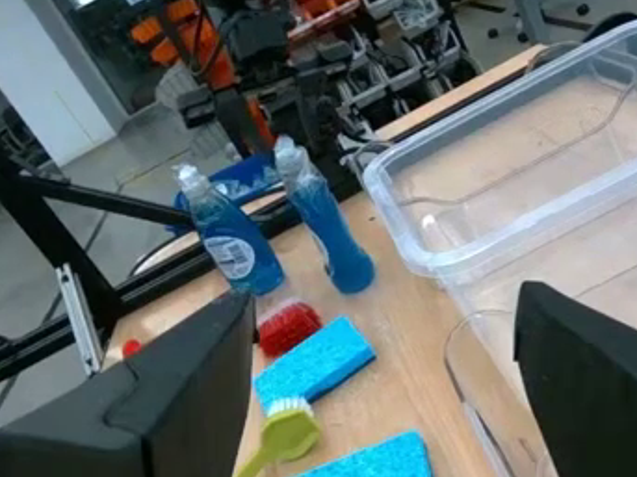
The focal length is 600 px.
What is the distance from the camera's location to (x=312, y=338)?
55.3cm

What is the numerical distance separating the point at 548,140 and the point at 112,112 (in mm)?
5447

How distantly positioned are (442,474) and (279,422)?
12.7cm

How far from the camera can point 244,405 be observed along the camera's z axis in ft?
0.318

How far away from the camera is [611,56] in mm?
447

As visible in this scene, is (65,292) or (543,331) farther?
(65,292)

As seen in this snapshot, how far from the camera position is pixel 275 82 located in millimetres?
592

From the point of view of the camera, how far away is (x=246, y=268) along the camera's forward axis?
685 millimetres

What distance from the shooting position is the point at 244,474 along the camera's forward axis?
46.1cm

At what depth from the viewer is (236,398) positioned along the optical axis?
0.092 meters

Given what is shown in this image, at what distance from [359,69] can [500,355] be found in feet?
6.723

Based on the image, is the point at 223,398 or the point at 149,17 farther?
the point at 149,17

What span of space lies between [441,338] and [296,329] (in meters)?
0.144

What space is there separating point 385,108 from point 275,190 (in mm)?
1538

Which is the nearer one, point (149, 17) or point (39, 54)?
point (149, 17)

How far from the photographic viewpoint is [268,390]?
52.1 cm

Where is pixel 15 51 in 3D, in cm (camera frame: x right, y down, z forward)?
(-260.3, -161.3, 505.4)

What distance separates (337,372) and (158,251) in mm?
535

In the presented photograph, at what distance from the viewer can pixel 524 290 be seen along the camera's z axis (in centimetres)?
10.5

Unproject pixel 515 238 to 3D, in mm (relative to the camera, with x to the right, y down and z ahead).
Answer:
(100, 0, 304)

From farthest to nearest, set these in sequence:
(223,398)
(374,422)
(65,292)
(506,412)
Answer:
(65,292), (374,422), (506,412), (223,398)

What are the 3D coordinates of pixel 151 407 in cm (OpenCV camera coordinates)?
(-1.7, 1.8, 6.4)

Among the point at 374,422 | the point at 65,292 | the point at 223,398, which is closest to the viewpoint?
the point at 223,398
